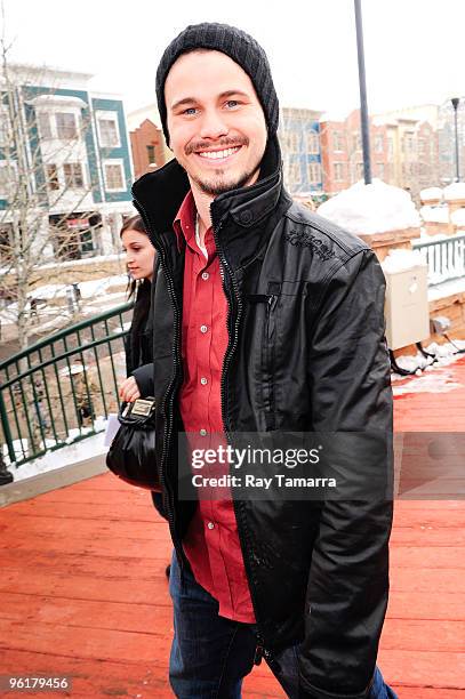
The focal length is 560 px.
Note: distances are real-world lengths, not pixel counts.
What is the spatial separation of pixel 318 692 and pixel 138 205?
4.03ft

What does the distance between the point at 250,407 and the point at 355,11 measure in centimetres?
580

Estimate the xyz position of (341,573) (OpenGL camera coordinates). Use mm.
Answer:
(220, -454, -1130)

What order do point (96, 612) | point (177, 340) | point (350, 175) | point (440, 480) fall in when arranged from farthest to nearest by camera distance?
point (350, 175)
point (440, 480)
point (96, 612)
point (177, 340)

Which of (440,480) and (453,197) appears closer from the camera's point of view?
(440,480)

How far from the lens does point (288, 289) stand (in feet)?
3.93

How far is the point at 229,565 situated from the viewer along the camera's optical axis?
1396 mm

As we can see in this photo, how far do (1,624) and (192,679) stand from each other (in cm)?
155

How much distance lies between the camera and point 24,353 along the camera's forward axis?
14.2 ft

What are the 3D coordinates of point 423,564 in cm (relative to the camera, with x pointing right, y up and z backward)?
(95, -107, -279)

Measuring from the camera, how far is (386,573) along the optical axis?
119 cm

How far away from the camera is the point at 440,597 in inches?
99.4

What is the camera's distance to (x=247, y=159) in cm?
130

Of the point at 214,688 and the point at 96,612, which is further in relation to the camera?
the point at 96,612

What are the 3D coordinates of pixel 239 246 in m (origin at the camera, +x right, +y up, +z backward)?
(0.02, 0.23, -1.26)

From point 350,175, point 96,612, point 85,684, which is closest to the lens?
point 85,684

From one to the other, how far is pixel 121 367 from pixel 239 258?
51.5 feet

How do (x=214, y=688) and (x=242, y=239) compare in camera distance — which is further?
(x=214, y=688)

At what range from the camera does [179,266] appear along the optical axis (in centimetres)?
148

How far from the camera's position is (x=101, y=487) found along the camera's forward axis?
3971 mm

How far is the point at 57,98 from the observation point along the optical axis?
24.7 meters

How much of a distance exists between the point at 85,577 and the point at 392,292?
386 centimetres

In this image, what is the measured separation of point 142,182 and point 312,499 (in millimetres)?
922
